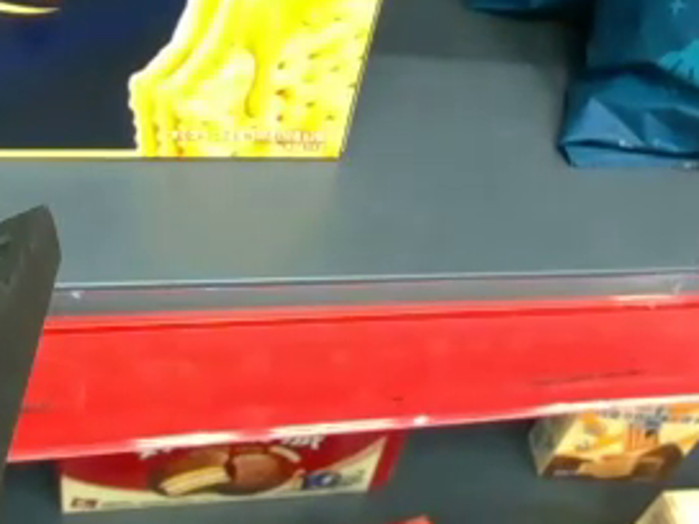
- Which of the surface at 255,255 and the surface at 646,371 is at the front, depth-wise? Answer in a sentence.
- Measured from the camera, the closer of the surface at 255,255 and the surface at 646,371 is the surface at 255,255.
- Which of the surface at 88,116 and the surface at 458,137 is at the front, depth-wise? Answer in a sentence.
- Measured from the camera, the closer of the surface at 88,116 and the surface at 458,137 is the surface at 88,116.
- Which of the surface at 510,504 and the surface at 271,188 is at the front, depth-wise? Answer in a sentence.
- Measured from the camera, the closer of the surface at 510,504 and the surface at 271,188 is the surface at 271,188.
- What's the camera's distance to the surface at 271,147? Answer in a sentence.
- The distance between the lens and the surface at 271,147 is 28.8 cm.
